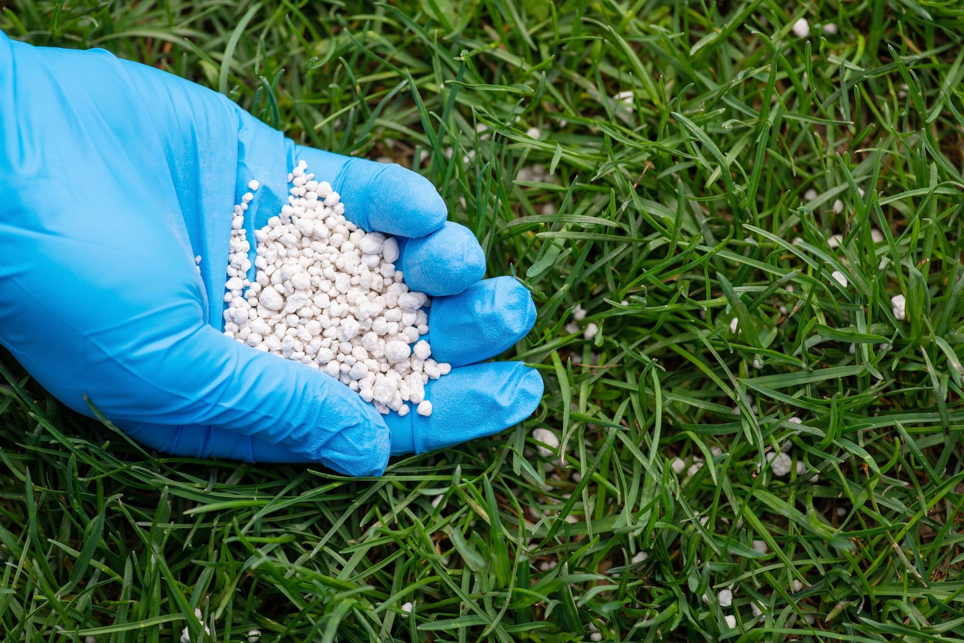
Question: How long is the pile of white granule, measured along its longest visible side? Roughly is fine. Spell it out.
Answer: Eight centimetres

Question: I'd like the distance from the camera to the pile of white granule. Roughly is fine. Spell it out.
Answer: Twenty-seven centimetres

